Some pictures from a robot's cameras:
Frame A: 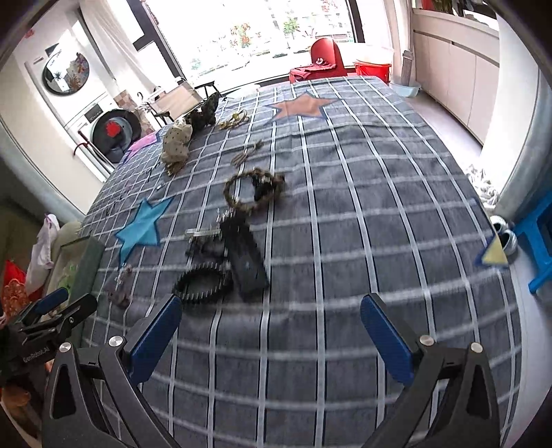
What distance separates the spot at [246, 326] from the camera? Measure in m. 0.157 meters.
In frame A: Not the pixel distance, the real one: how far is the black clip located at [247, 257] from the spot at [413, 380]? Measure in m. 0.160 meters.
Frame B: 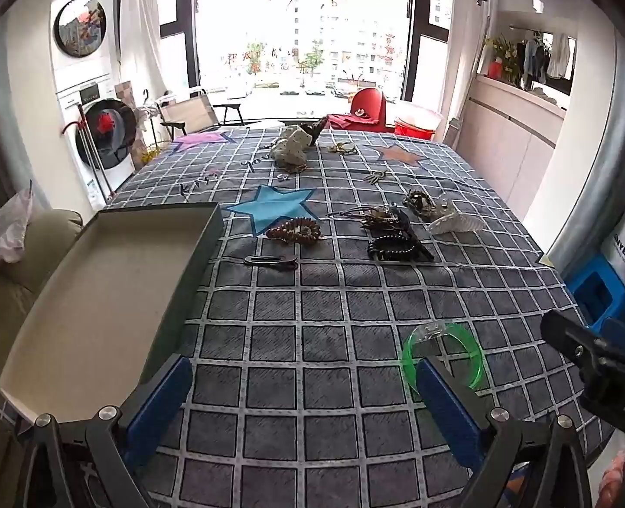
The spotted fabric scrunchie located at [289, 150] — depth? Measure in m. 0.444 meters.
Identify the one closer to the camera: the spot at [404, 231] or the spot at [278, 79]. The spot at [404, 231].
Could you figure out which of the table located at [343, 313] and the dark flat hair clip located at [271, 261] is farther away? The dark flat hair clip.
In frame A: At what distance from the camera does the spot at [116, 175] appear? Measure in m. 0.458 meters.
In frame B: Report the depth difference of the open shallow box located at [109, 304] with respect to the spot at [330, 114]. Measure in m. -1.511 meters.
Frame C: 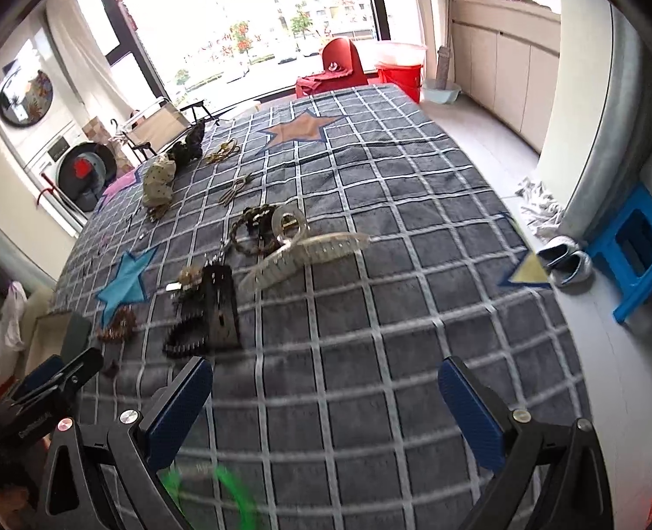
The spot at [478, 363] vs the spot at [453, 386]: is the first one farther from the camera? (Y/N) Y.
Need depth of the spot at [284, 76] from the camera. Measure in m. 1.673 meters.
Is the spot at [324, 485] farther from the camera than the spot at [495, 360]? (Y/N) N.
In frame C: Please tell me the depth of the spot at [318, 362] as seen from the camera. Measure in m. 0.172 meters.
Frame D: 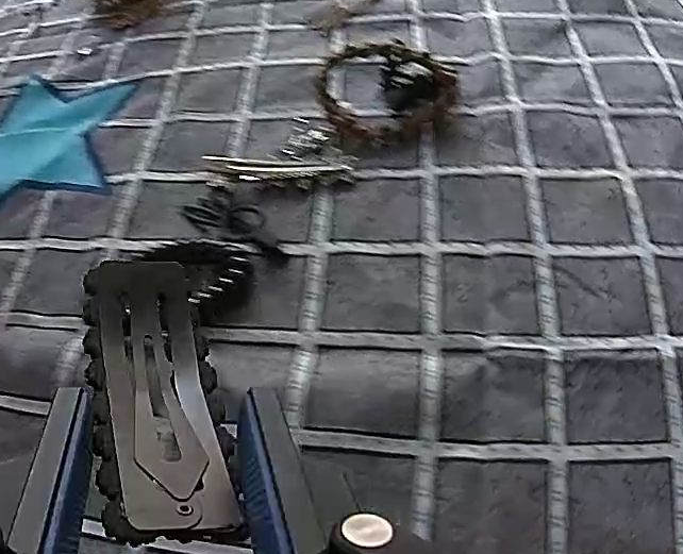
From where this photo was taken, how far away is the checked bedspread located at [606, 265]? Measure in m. 0.232 meters.
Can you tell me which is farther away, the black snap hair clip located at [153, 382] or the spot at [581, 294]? The spot at [581, 294].
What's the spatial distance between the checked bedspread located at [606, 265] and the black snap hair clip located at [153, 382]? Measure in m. 0.177 meters.
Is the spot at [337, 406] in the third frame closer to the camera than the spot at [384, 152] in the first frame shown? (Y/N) Y.
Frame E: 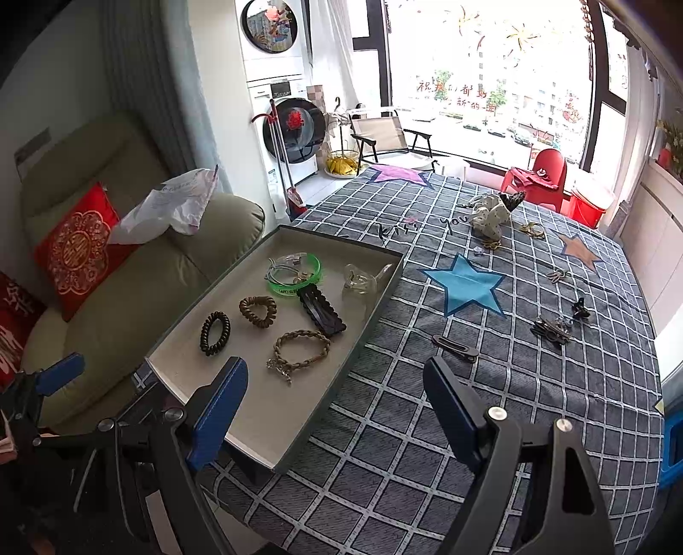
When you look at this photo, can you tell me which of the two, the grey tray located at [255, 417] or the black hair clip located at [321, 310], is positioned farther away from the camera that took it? The black hair clip.
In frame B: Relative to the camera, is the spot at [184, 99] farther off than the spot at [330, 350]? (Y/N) Y.
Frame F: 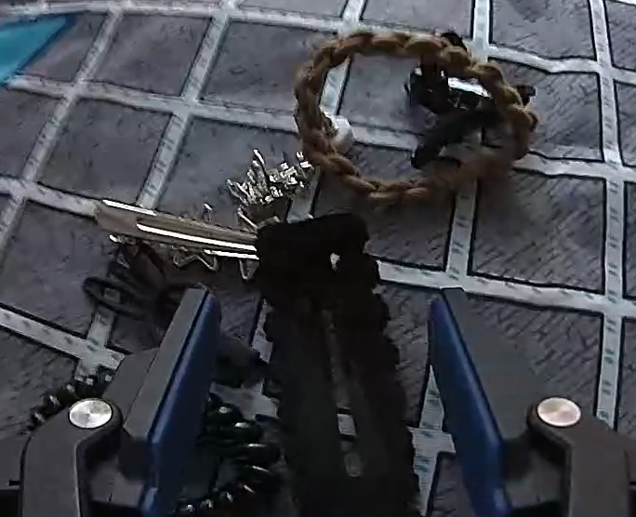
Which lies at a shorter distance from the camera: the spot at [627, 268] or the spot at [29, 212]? The spot at [627, 268].
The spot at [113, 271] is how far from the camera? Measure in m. 0.147 meters.
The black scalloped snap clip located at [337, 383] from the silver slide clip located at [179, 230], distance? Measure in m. 0.055 meters.
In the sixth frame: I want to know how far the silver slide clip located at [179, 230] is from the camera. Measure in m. 0.143 meters.
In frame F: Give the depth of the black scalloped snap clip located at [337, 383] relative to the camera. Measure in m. 0.132 meters.
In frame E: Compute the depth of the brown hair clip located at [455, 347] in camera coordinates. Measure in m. 0.262 meters.
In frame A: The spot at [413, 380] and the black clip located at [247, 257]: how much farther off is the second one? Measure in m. 0.144 meters.
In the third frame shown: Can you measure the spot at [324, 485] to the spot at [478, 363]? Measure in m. 0.126 meters.
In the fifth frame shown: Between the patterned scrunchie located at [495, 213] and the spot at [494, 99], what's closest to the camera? The patterned scrunchie located at [495, 213].
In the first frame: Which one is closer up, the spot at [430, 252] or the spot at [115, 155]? The spot at [430, 252].
